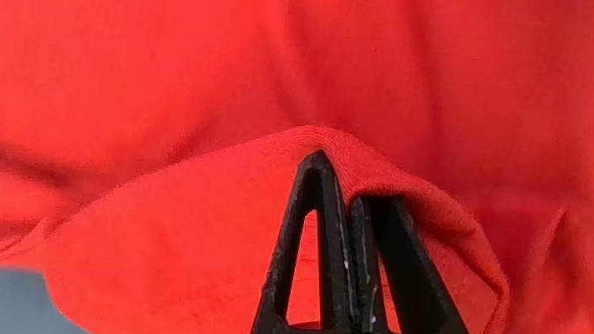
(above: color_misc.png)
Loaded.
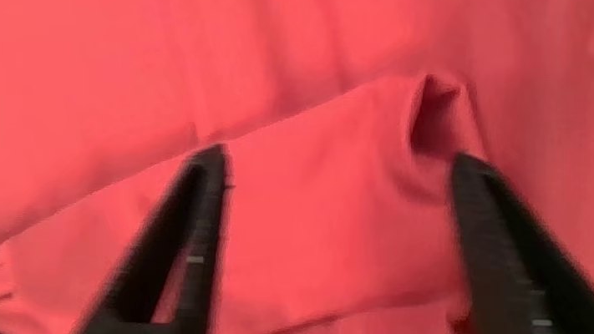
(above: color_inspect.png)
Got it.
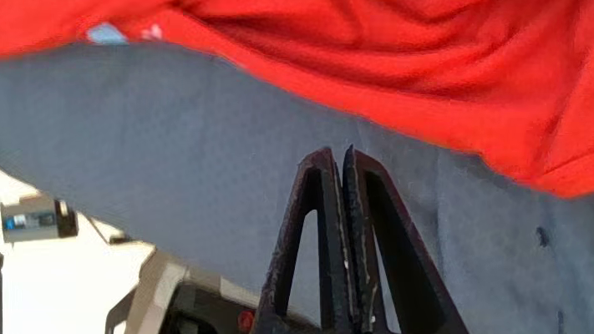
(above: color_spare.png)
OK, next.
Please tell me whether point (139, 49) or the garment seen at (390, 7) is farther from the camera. point (139, 49)
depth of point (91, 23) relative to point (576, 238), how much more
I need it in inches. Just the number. 4.5
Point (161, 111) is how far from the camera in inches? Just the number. 14.0
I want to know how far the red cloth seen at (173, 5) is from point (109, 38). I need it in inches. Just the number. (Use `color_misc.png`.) 1.4
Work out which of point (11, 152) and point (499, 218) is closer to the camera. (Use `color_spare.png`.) point (499, 218)
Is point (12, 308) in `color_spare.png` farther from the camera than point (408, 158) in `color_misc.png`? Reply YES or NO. YES
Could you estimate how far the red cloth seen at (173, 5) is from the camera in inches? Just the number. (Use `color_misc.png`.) 8.2
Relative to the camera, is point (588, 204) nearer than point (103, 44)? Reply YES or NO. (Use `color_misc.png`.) YES
